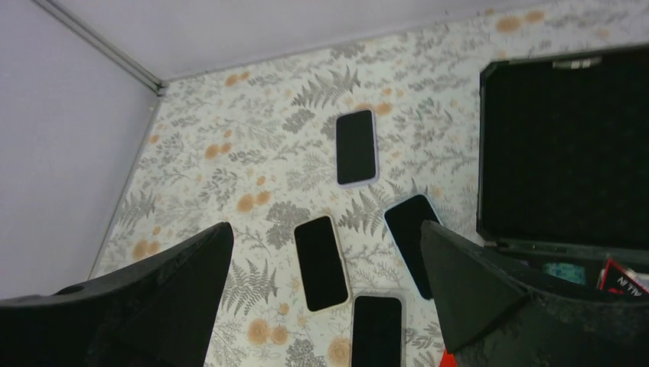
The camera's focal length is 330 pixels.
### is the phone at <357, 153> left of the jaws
No.

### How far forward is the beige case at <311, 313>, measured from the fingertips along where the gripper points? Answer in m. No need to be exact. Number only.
0.10

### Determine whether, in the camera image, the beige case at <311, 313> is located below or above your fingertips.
Below.

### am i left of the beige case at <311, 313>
No.

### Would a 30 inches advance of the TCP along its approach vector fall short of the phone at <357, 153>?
No.

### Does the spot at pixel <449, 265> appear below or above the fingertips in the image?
Below.

